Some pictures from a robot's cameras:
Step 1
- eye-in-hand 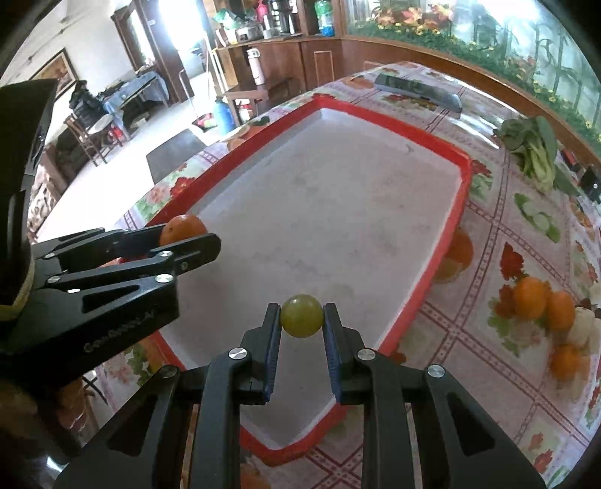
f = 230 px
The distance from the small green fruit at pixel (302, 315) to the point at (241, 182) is 16.1 cm.
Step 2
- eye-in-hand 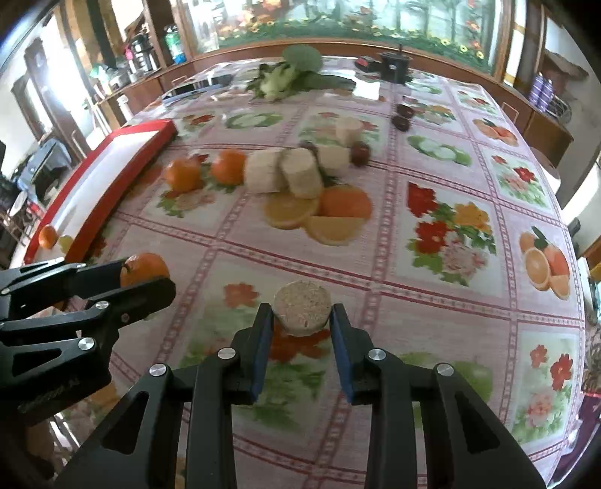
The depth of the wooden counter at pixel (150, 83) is 94.8 cm.
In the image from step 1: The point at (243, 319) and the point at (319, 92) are 34.7 cm apart.
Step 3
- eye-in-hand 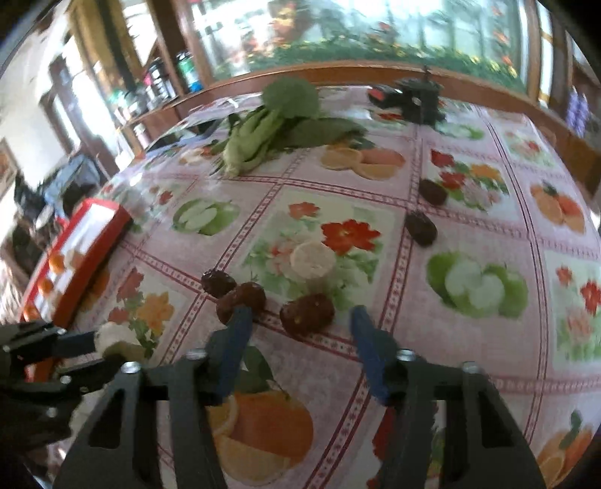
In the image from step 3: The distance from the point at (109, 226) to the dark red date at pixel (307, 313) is 24.8 cm.
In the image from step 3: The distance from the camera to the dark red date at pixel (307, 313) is 11.7 cm.
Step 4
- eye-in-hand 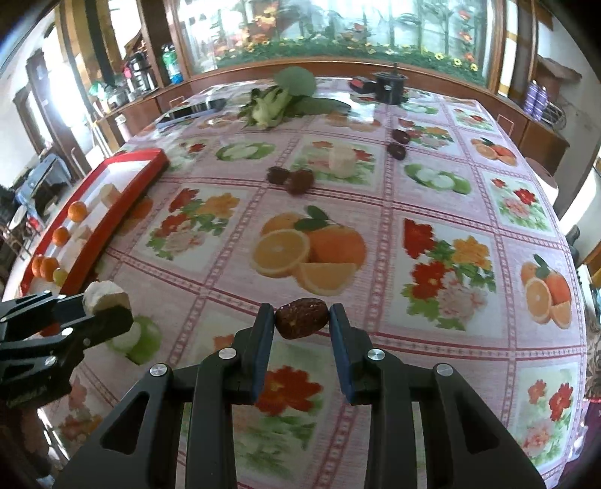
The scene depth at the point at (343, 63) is 84.4 cm.
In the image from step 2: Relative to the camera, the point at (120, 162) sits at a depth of 27.0 cm.
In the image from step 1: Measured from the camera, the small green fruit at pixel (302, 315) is 10.9 cm away.
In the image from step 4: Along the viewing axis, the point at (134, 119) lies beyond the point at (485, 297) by 98.5 cm.
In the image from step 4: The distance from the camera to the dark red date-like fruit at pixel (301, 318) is 11.3 cm.
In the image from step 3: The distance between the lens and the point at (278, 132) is 25.5 cm.
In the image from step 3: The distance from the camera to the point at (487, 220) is 14.3 cm.
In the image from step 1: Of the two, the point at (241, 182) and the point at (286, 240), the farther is the point at (241, 182).
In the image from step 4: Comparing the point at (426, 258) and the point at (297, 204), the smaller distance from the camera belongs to the point at (426, 258).
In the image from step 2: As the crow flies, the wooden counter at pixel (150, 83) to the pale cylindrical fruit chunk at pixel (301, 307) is 167.2 cm.
